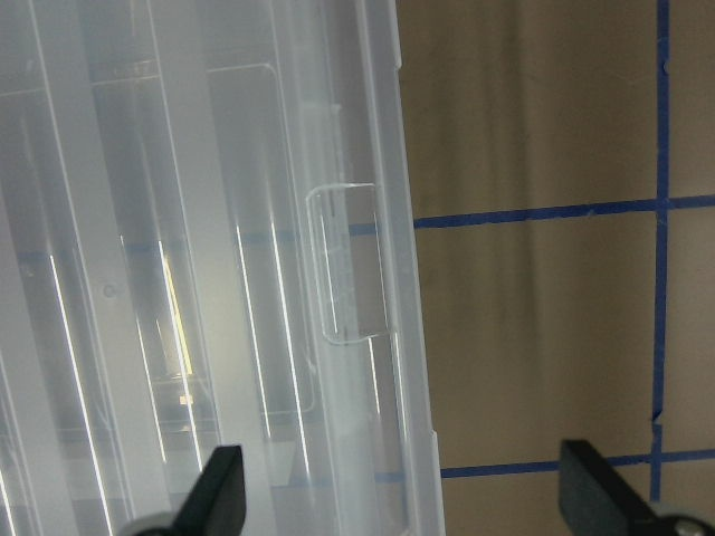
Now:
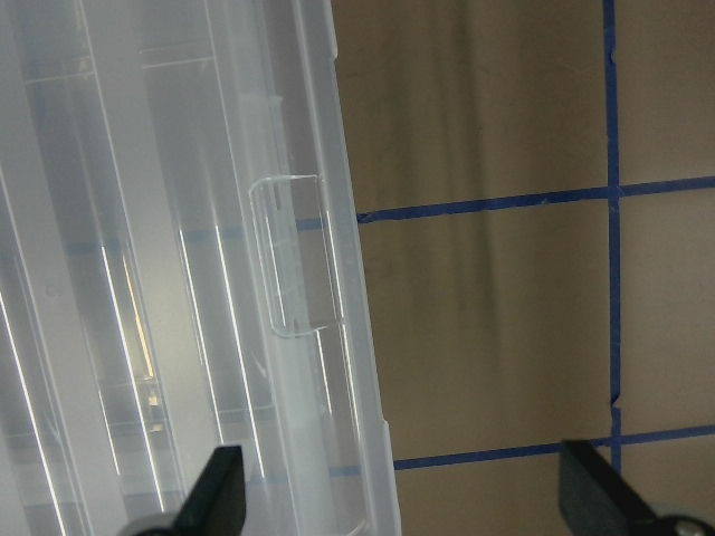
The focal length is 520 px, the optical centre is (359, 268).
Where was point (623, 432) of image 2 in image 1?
[664, 450]
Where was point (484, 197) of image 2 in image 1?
[529, 206]
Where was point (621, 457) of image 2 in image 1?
[661, 474]
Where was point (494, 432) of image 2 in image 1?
[534, 443]
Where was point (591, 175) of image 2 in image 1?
[639, 187]
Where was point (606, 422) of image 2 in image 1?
[646, 439]
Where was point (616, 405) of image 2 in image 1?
[657, 422]
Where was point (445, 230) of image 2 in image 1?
[491, 239]
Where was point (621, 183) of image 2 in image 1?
[670, 196]
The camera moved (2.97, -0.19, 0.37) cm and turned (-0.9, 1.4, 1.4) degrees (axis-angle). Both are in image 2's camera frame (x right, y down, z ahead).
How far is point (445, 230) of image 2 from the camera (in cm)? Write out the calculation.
Same point in image 1: (491, 239)
Lens distortion: small
Without the rotation = (491, 239) rotated by (0.9, -1.4, -1.4) degrees = (477, 228)
Shift in x = 477 - 445 = 32 px
Pixels from centre = 477 - 359 = 118 px
Depth = (focal length * move right - pixels from centre * move ahead) / shift = (520 * 2.97 - 118 * 0.37) / 32 = (1544.4 - 43.66) / 32 = 1500.74 / 32 = 46.9 cm
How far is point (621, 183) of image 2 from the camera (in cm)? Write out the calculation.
Same point in image 1: (670, 196)
Lens distortion: small
Without the rotation = (670, 196) rotated by (0.9, -1.4, -1.4) degrees = (652, 181)
Shift in x = 652 - 621 = 31 px
Pixels from centre = 652 - 359 = 293 px
Depth = (focal length * move right - pixels from centre * move ahead) / shift = (520 * 2.97 - 293 * 0.37) / 31 = (1544.4 - 108.41) / 31 = 1435.99 / 31 = 46.3 cm
